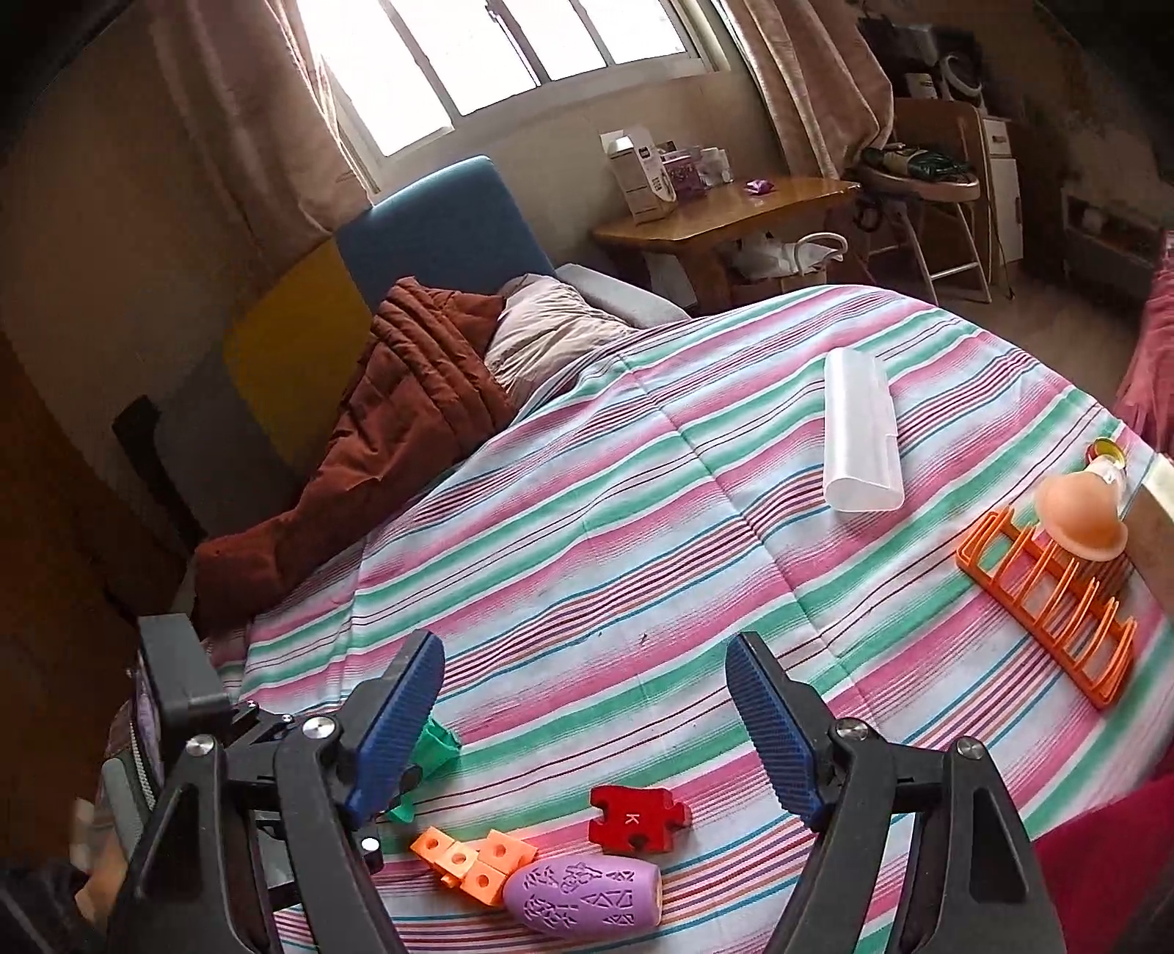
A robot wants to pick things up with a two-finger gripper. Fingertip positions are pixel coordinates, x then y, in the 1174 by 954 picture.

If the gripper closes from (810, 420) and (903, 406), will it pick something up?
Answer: Yes

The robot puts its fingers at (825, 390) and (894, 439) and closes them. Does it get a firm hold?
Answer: No

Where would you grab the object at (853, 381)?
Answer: [[812, 426], [908, 428]]

